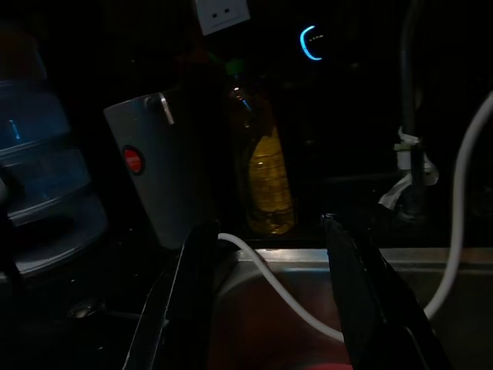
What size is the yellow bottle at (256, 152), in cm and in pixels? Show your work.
True span ≈ 25.2 cm
Endpoints: (239, 63), (273, 234)
Span in pixels = √((273 - 239)² + (234 - 63)²) = 174 px
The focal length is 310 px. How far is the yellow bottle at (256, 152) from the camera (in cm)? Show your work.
Depth = focal length × true span / span in pixels = 310 × 25.2 / 174 = 44.9 cm
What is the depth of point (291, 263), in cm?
43.1
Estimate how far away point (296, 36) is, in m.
0.432
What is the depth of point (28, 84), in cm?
52.1
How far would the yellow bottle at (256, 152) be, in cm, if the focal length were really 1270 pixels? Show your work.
Depth = focal length × true span / span in pixels = 1270 × 25.2 / 174 = 183.9 cm
